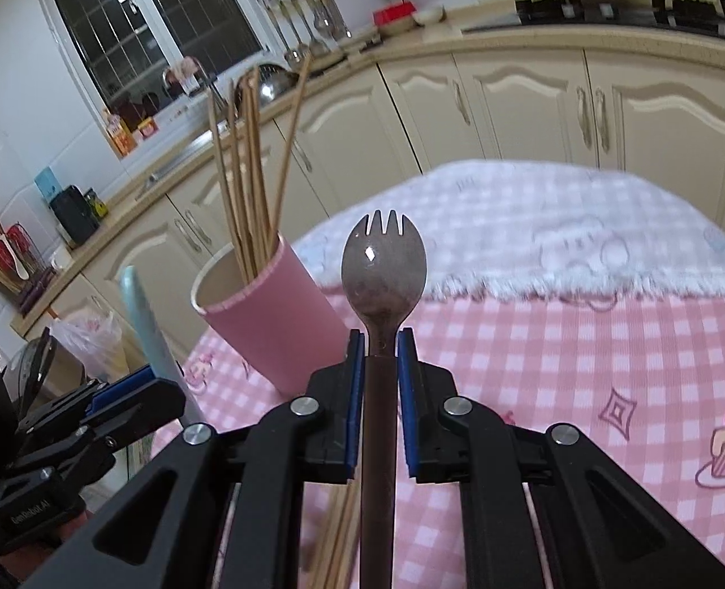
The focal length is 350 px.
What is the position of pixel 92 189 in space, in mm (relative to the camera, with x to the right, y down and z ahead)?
(-1281, -437, 1222)

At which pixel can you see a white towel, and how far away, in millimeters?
[577,238], 245 millimeters

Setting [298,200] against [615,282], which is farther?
[298,200]

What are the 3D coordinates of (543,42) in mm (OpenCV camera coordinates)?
(367, -503, 502)

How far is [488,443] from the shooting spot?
2.68 inches

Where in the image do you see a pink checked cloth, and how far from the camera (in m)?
[633, 385], 0.159 m

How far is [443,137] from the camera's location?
3.529 feet

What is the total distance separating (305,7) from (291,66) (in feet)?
1.096

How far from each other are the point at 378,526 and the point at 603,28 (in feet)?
2.542

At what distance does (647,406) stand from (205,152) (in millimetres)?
1167

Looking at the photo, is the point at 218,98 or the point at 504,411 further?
the point at 218,98

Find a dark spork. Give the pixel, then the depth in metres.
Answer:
(382, 266), 0.129 metres

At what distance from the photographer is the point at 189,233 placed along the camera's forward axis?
3.467 feet

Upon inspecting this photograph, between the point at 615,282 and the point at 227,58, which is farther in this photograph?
the point at 227,58

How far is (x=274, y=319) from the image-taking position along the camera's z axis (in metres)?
0.217

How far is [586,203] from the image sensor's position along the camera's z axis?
0.265 meters

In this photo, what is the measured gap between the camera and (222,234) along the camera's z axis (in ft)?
3.657

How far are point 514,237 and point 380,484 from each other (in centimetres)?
24.2

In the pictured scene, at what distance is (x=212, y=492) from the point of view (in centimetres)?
6.3

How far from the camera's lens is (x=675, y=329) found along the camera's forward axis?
0.527ft
